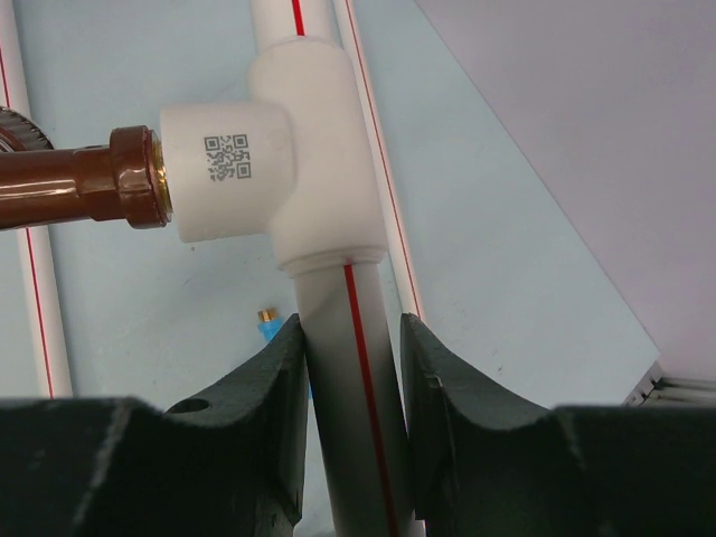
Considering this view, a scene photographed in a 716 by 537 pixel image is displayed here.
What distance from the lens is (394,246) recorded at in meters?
0.549

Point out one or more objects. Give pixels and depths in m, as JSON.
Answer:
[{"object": "rail pipe", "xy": [349, 314], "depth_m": 0.122}, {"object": "brown faucet", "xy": [78, 180], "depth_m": 0.114}]

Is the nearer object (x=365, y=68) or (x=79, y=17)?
(x=79, y=17)

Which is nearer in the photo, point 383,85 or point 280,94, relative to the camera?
point 280,94

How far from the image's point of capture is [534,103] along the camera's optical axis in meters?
0.587

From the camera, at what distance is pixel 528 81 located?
0.574 metres

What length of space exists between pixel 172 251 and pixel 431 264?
31.3cm

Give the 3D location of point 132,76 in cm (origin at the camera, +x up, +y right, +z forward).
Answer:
(22.2, -26.3, 49.4)

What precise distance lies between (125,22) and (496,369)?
61.9 cm

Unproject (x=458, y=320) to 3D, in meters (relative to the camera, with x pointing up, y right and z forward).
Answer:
(-0.064, 0.124, 0.571)

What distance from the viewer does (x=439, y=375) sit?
0.091 metres

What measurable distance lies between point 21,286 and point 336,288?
44.4 centimetres

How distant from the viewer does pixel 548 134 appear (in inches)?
23.61

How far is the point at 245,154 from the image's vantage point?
0.378 feet

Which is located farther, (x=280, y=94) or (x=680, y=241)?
(x=680, y=241)

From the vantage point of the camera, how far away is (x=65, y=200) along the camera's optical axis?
11.4 cm

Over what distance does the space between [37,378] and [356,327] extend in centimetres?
43.4

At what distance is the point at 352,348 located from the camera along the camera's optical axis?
12.0 cm
